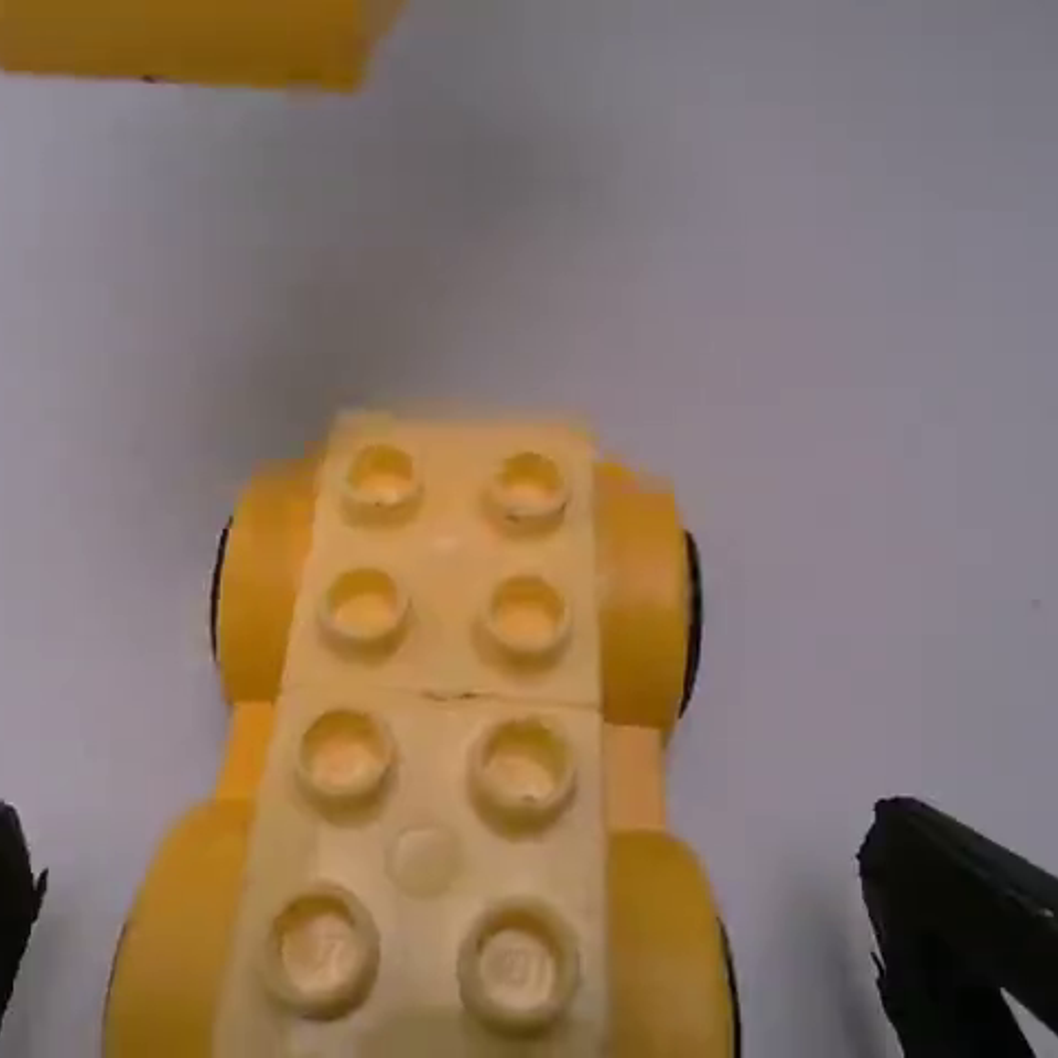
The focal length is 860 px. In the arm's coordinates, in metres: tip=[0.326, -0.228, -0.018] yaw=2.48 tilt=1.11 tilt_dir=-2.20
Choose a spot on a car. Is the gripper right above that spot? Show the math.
Car: at (424, 772)
Where the gripper would land: (450, 849)
Offset right in the image ≈ -0.001 m
Offset up in the image ≈ 0.002 m
Image right, in the arm's axes = (cos(yaw), sin(yaw)) = (cos(2.48), sin(2.48)) = (-0.789, 0.614)
Image up, in the arm's axes = (-sin(yaw), cos(yaw)) = (-0.614, -0.789)
Move = offset right × image right + offset up × image up = -0.001 × (-0.789, 0.614) + 0.002 × (-0.614, -0.789) = (0.000, -0.002) m
Goal = tip + move = (0.326, -0.228) + (0.000, -0.002) = (0.326, -0.230) m
Length of the move = √(0.000² + (-0.002)²) = 0.002 m
Lined up (within 0.02 m)? 0.002 < 0.02, so yes
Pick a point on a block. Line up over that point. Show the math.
Block: at (173, 38)
Where the gripper would land: (450, 849)
Offset right in the image ≈ -0.020 m
Offset up in the image ≈ 0.048 m
Image right, in the arm's axes = (cos(yaw), sin(yaw)) = (cos(2.48), sin(2.48)) = (-0.789, 0.614)
Image up, in the arm's axes = (-sin(yaw), cos(yaw)) = (-0.614, -0.789)
Move = offset right × image right + offset up × image up = -0.020 × (-0.789, 0.614) + 0.048 × (-0.614, -0.789) = (-0.014, -0.050) m
Goal = tip + move = (0.326, -0.228) + (-0.014, -0.050) = (0.312, -0.278) m
Length of the move = √((-0.014)² + (-0.050)²) = 0.052 m
Lined up already (within 0.02 m)? 0.052 ≥ 0.02, so no
